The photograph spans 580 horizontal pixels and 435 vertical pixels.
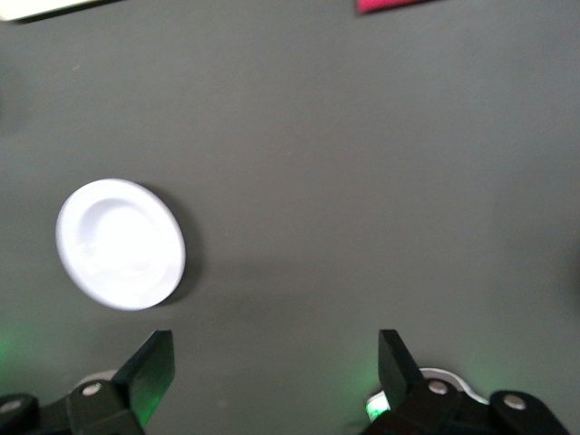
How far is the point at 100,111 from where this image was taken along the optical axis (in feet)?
1.803

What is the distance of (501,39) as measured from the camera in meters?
0.429

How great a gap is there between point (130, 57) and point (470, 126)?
0.495 metres

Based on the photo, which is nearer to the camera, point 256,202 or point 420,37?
point 420,37

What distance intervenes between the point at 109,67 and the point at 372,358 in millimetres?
618

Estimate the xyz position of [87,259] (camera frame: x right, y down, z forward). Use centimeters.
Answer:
(-35.4, 7.0, 60.1)

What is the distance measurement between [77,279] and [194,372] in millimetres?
267

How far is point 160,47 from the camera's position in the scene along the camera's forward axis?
19.86 inches

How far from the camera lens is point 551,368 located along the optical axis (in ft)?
1.730

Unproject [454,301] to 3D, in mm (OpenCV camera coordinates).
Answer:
(244, 125, 526)

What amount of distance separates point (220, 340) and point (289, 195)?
0.966ft

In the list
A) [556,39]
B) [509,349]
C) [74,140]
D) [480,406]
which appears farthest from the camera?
[74,140]

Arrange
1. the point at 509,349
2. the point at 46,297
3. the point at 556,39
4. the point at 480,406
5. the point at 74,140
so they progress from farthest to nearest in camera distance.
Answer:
the point at 46,297
the point at 74,140
the point at 509,349
the point at 556,39
the point at 480,406

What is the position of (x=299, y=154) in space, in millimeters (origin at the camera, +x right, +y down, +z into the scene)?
(10, -93, 510)

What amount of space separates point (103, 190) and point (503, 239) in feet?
1.981

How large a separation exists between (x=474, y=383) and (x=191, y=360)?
1.594 feet

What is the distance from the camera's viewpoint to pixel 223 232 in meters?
0.565

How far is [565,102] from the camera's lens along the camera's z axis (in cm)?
43.4

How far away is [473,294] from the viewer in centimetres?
51.9

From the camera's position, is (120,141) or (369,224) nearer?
(369,224)

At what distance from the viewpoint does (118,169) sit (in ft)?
1.873

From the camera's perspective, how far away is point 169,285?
57.4cm

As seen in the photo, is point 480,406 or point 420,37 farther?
point 420,37
